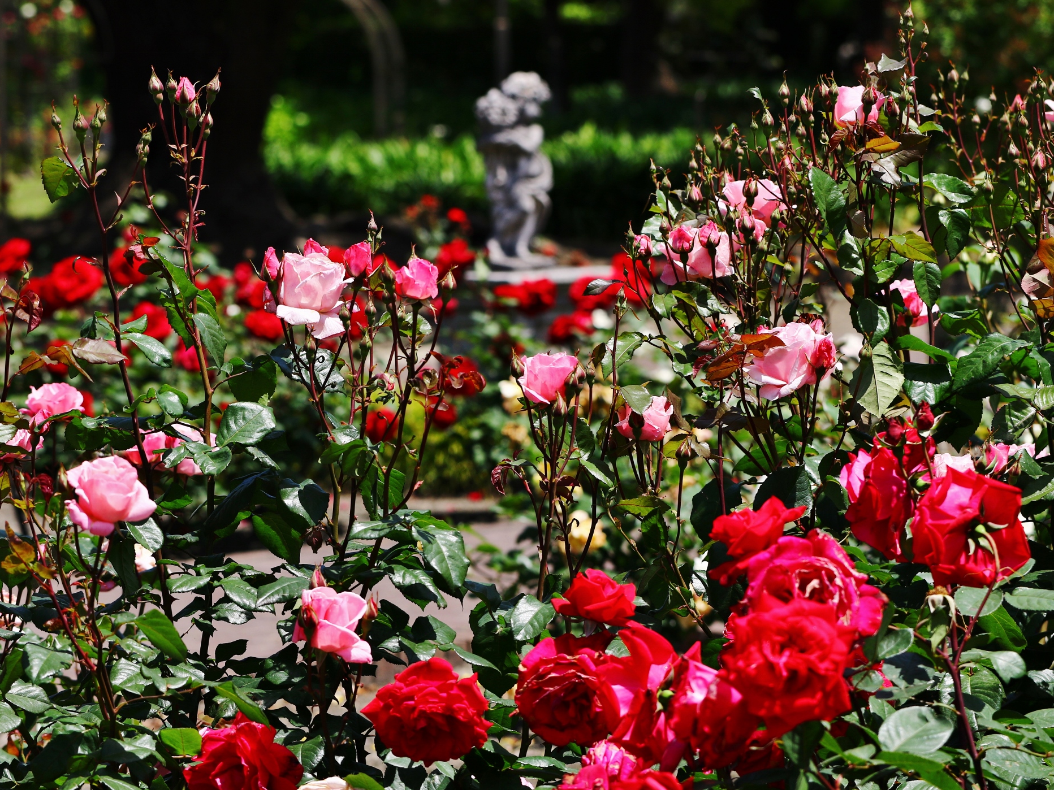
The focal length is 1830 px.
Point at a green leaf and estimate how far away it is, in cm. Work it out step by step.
Pixel: (877, 378)
Opposite edges: (875, 416), (882, 341)
Size in pixels = sqrt((882 - 875)^2 + (416 - 341)^2) = 75 px
Actual size: about 6.4 cm
Distance = focal length * actual size / size in pixels = 1830 * 6.4 / 75 = 156.2 cm
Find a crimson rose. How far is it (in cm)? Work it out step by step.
Pixel: (430, 713)
Opposite edges: (362, 711), (492, 724)
Size in pixels = sqrt((492 - 362)^2 + (724 - 711)^2) = 131 px
Actual size: about 9.9 cm
Distance = focal length * actual size / size in pixels = 1830 * 9.9 / 131 = 138.3 cm
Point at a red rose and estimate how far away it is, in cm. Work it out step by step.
Pixel: (814, 581)
Opposite edges: (749, 560), (884, 604)
Size in pixels = sqrt((884 - 749)^2 + (604 - 560)^2) = 142 px
Actual size: about 9.8 cm
Distance = focal length * actual size / size in pixels = 1830 * 9.8 / 142 = 126.3 cm
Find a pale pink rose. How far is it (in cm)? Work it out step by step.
Pixel: (167, 444)
Opposite edges: (119, 453), (216, 441)
Size in pixels = sqrt((216 - 119)^2 + (453 - 441)^2) = 98 px
Actual size: about 8.9 cm
Distance = focal length * actual size / size in pixels = 1830 * 8.9 / 98 = 166.2 cm
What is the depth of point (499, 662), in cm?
159.4
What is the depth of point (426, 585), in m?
1.546
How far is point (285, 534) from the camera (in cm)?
158.1
